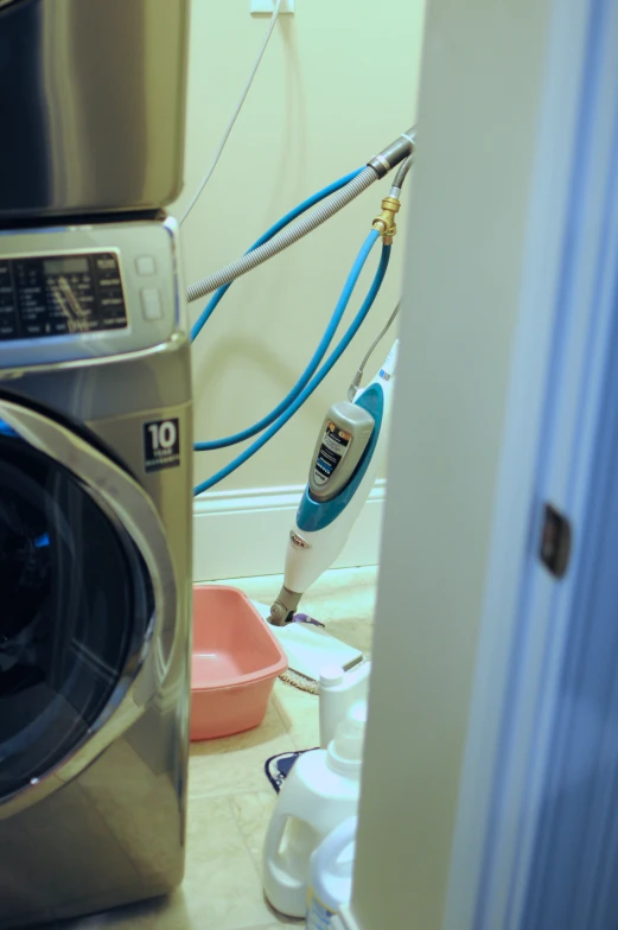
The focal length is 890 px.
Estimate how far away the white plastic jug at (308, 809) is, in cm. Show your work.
Opposite edges: (365, 700), (266, 899)
Physical size ≈ 26.6 cm
Size in the image = √((365 - 266)² + (899 - 700)²) = 222 px
Distance = focal length × physical size / size in the image = 890 × 26.6 / 222 = 106.6 cm
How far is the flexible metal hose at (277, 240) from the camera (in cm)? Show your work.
Opposite edges: (188, 302), (376, 173)
Physical size ≈ 37.9 cm
Size in the image = √((376 - 188)² + (302 - 173)²) = 228 px
Distance = focal length × physical size / size in the image = 890 × 37.9 / 228 = 147.9 cm
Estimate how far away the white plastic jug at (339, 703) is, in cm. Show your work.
Opposite edges: (333, 668), (324, 748)
Physical size ≈ 10.0 cm
Size in the image = √((333 - 324)² + (748 - 668)²) = 81 px
Distance = focal length × physical size / size in the image = 890 × 10.0 / 81 = 109.9 cm
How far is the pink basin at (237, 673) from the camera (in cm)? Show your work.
Opposite edges: (226, 585), (222, 738)
Physical size ≈ 25.9 cm
Size in the image = √((226 - 222)² + (738 - 585)²) = 153 px
Distance = focal length × physical size / size in the image = 890 × 25.9 / 153 = 150.7 cm
